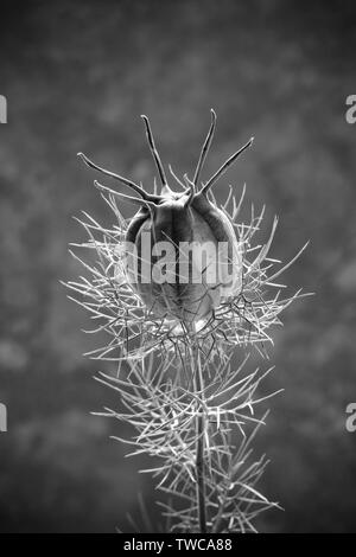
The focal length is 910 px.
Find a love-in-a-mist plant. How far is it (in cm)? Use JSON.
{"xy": [184, 338], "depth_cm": 19.4}
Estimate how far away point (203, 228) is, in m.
0.18
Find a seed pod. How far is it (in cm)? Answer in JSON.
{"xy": [182, 243], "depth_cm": 18.0}
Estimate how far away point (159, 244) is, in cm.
18.1
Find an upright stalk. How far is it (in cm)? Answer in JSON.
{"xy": [201, 439], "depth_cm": 20.1}
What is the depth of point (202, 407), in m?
0.20
